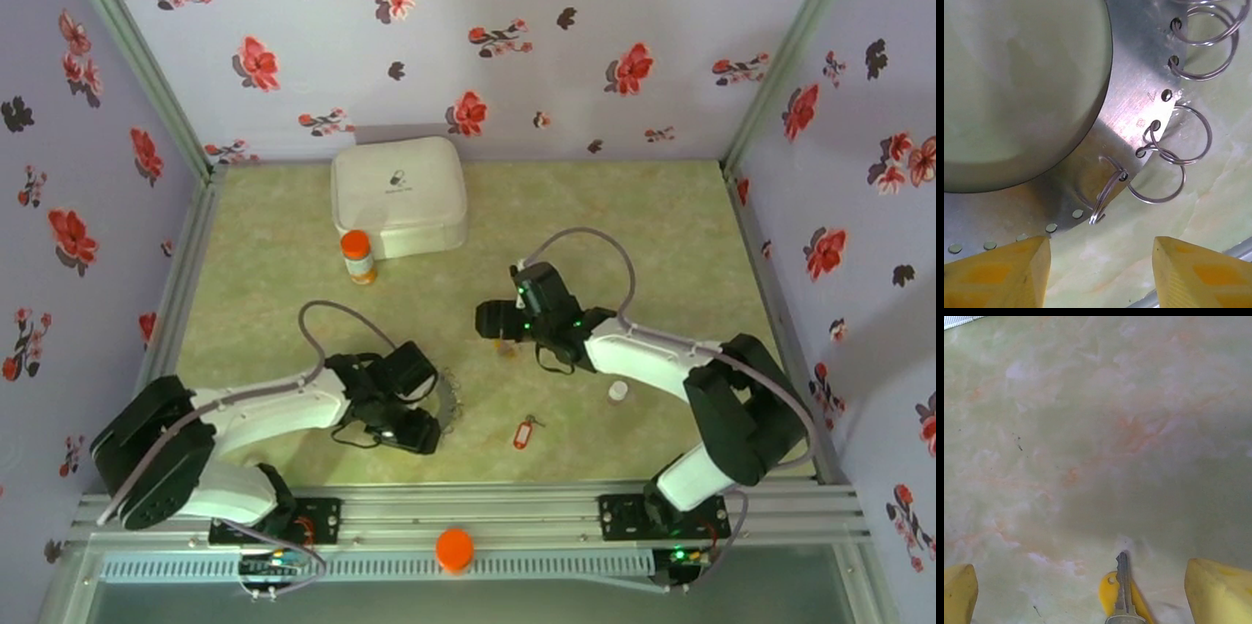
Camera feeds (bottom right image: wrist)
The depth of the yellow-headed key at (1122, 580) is 6in.
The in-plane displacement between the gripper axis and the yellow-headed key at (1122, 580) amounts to 1in to the right and 2in down.
